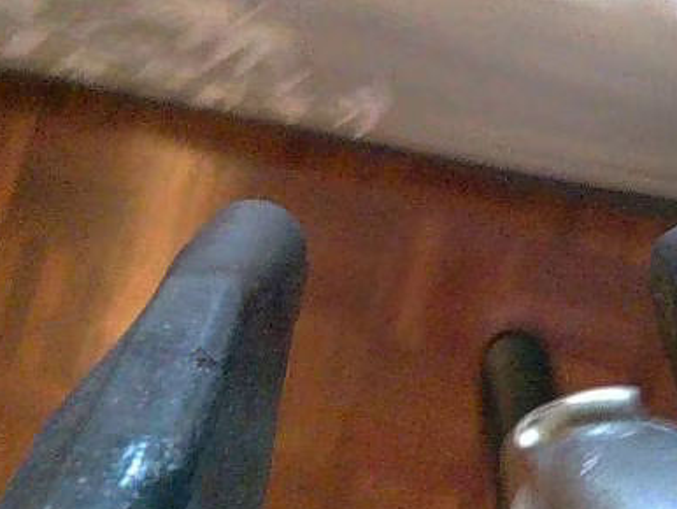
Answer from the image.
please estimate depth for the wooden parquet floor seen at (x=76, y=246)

768 millimetres

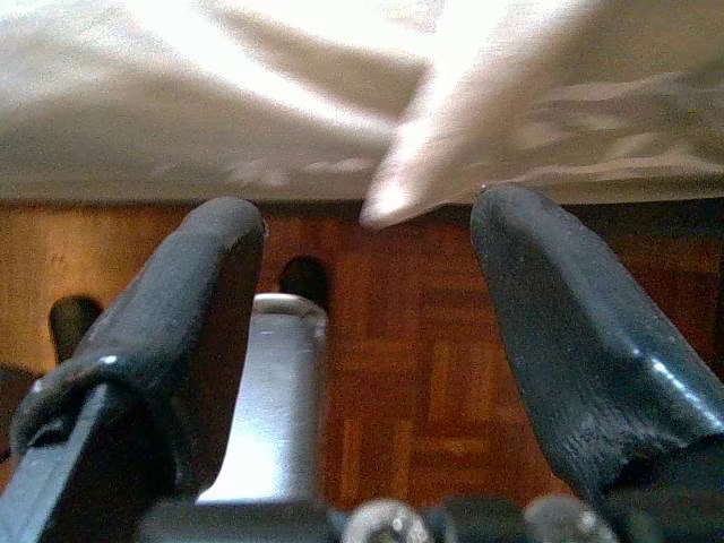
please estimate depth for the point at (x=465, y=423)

715 millimetres

